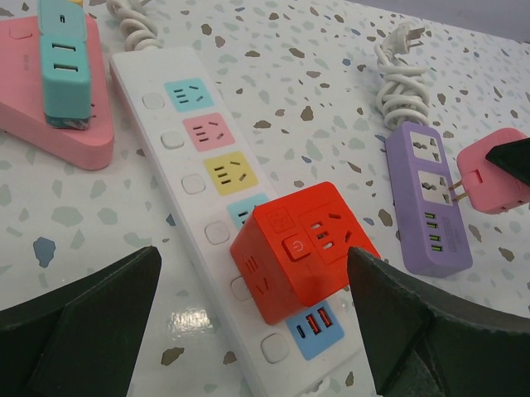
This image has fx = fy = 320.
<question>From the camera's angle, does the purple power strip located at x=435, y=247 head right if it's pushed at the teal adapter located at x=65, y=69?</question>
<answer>no</answer>
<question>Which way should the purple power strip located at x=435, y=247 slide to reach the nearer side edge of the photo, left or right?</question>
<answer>right</answer>
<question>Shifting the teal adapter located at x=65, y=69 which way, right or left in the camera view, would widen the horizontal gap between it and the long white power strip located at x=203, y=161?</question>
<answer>left</answer>
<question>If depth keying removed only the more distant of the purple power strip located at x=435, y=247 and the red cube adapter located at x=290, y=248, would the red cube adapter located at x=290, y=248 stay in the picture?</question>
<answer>yes</answer>
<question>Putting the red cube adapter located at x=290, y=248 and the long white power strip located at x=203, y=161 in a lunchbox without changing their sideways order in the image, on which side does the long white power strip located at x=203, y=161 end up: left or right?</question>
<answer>left</answer>
